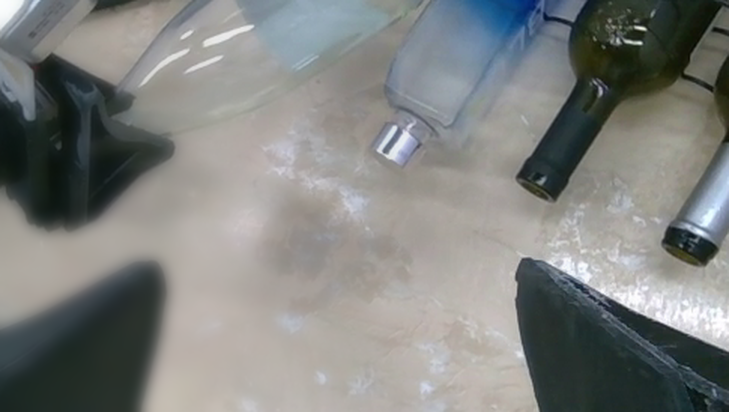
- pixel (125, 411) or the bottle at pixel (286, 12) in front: pixel (125, 411)
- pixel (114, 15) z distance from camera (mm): 620
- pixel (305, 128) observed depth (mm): 529
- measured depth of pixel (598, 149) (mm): 455
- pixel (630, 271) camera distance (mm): 430
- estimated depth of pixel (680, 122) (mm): 443
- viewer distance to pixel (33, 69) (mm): 290
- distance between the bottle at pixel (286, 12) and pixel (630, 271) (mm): 274
